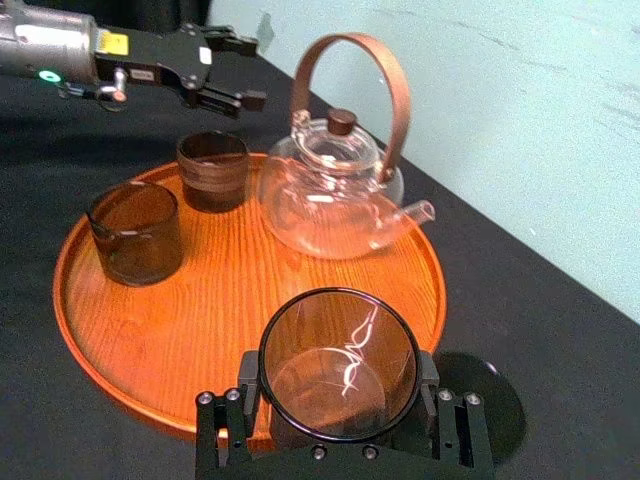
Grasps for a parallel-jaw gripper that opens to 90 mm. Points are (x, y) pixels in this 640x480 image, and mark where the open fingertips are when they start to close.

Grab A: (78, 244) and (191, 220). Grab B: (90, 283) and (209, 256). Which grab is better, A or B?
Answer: A

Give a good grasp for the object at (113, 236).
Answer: [[79, 244], [193, 225]]

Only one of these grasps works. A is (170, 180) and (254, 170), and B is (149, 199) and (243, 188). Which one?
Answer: A

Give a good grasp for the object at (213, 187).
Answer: [[169, 173], [258, 173]]

